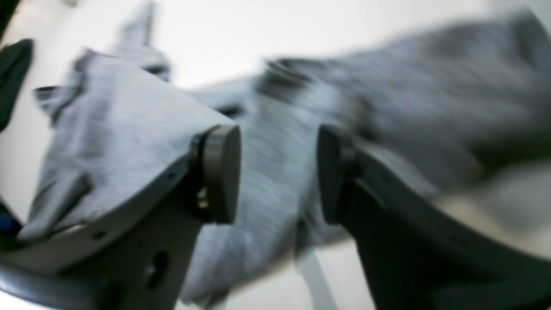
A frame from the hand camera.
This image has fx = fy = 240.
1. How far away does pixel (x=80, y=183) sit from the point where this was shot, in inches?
Close to 13.9 in.
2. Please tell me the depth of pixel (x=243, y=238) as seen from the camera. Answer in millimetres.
Approximately 231 mm.
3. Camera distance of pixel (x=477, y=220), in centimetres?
Its depth is about 16.3 cm.
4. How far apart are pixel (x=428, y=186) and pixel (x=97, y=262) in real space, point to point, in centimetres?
Roughly 20.2 cm in a straight line.
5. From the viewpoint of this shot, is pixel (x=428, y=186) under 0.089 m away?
no
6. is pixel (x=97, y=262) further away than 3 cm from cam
yes
